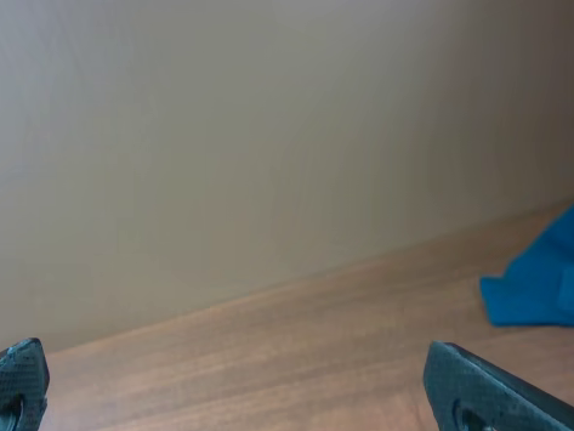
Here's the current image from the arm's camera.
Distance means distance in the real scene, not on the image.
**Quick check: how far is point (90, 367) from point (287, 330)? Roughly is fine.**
32 cm

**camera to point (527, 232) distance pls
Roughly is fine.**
58 cm

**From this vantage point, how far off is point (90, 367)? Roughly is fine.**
58 cm

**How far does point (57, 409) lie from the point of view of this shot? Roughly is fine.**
50 cm

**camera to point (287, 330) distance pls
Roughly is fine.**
52 cm

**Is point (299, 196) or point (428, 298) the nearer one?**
point (428, 298)

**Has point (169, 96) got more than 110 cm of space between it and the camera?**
no

